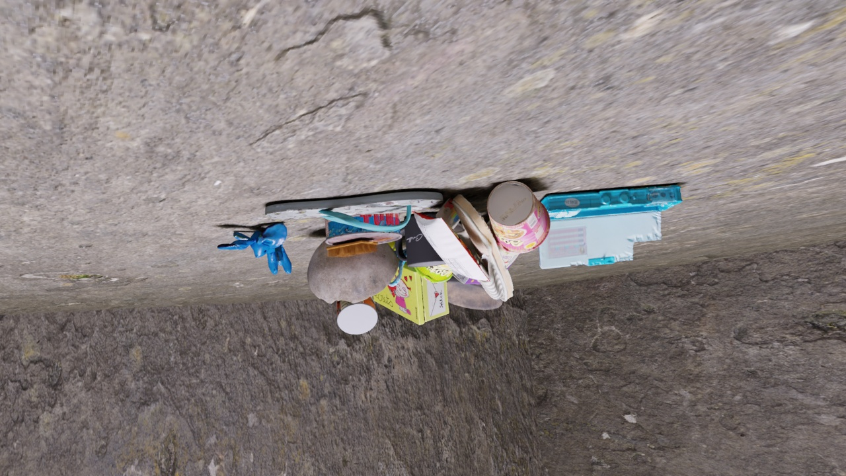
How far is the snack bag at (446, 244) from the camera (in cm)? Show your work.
Endpoints: (422, 217), (479, 282)
Physical span ≈ 13.7 cm
Span in the image = sqrt((479 - 422)^2 + (282 - 217)^2) = 86 px
Focal length ≈ 610 px
Distance from the camera = focal length * physical span / span in the image = 610 * 13.7 / 86 = 97.2 cm
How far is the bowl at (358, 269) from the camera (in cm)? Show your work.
Endpoints: (307, 271), (396, 273)
Physical span ≈ 16.9 cm
Span in the image = sqrt((396 - 307)^2 + (273 - 271)^2) = 89 px
Distance from the camera = focal length * physical span / span in the image = 610 * 16.9 / 89 = 115.8 cm
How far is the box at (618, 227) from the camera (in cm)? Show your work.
Endpoints: (541, 201), (680, 189)
Physical span ≈ 24.5 cm
Span in the image = sqrt((680 - 541)^2 + (201 - 189)^2) = 140 px
Distance from the camera = focal length * physical span / span in the image = 610 * 24.5 / 140 = 106.8 cm
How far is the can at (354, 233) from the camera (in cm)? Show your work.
Endpoints: (326, 236), (401, 232)
Physical span ≈ 12.9 cm
Span in the image = sqrt((401 - 326)^2 + (236 - 232)^2) = 75 px
Distance from the camera = focal length * physical span / span in the image = 610 * 12.9 / 75 = 104.9 cm
